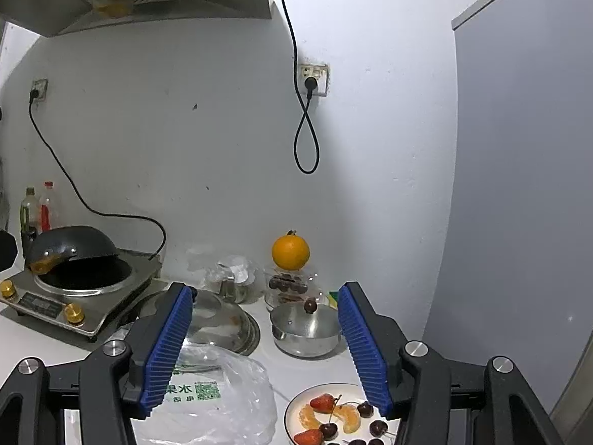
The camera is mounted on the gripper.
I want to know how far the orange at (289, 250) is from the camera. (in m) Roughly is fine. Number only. 0.74
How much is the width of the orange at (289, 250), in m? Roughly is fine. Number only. 0.09
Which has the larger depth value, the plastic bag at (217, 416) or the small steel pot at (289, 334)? small steel pot
